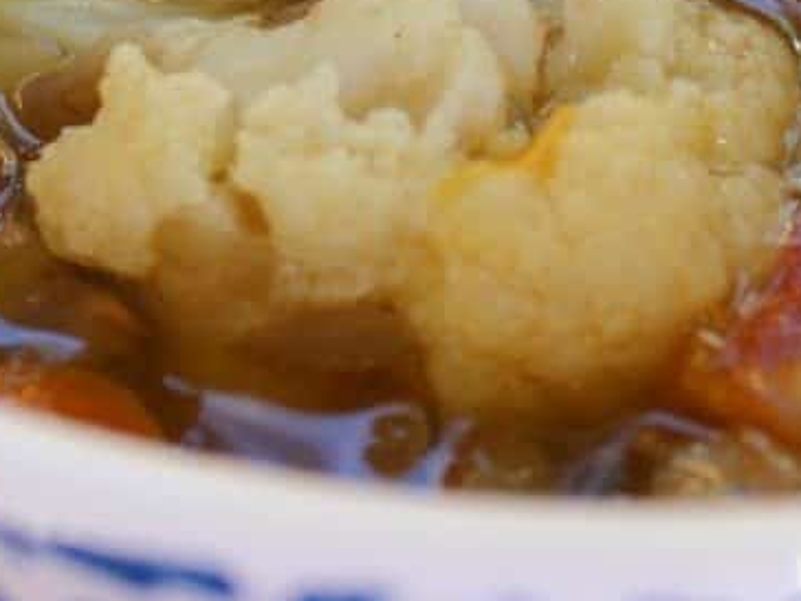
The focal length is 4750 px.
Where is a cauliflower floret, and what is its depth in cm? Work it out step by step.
Position in the image: (447, 168)
Opposite edges: (31, 172), (784, 161)
Apparent span = √((784 − 31)² + (172 − 161)²) = 753 px
Physical span ≈ 4.6 cm
Distance = focal length × physical span / apparent span = 4750 × 4.6 / 753 = 29.0 cm
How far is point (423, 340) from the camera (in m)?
0.288
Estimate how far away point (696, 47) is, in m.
0.306
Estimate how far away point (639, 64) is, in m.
0.300
